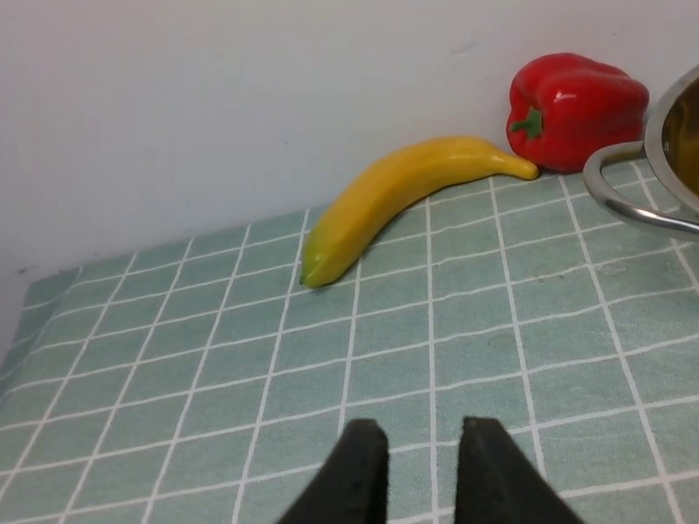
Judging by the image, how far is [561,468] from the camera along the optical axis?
312mm

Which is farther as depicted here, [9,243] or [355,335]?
[9,243]

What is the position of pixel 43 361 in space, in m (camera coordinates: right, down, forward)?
(-0.194, 0.064, 0.509)

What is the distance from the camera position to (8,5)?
514 mm

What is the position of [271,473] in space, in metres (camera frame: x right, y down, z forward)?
(-0.036, 0.099, 0.360)

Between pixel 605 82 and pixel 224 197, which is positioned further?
pixel 224 197

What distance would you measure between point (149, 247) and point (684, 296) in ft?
1.32

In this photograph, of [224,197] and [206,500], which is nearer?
[206,500]

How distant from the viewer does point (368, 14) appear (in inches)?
20.20

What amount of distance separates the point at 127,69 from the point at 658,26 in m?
0.36

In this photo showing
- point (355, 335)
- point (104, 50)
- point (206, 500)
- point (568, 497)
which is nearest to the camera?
point (568, 497)

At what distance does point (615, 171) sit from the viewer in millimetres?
495

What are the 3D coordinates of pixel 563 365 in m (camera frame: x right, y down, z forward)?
(0.102, 0.049, 0.363)

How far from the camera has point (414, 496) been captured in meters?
0.32

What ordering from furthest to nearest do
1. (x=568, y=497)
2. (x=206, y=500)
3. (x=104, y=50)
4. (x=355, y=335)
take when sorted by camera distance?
(x=104, y=50) → (x=355, y=335) → (x=206, y=500) → (x=568, y=497)

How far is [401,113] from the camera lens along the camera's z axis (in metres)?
0.55

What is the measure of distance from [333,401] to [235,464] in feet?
0.18

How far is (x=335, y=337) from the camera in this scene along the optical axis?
1.432ft

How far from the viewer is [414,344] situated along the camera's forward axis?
41.1 centimetres

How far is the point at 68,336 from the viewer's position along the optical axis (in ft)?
1.73

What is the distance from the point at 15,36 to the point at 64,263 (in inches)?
7.03

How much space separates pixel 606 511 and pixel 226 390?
0.22 m

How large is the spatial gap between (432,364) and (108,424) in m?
0.18
